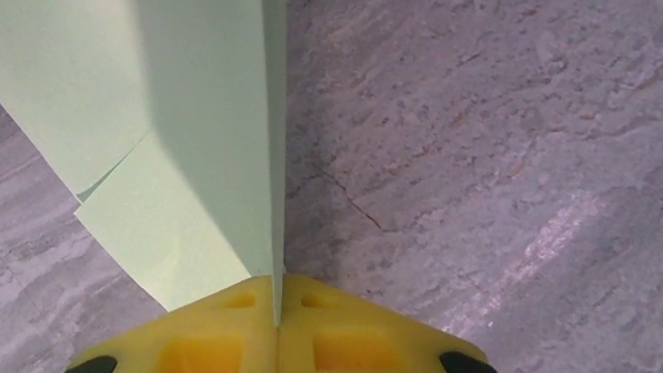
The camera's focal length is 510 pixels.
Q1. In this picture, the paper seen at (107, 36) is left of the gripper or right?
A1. left

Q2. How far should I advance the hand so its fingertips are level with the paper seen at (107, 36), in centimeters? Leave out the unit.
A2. 4.5

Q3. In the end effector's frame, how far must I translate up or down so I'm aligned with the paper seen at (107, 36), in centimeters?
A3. up by 3.7

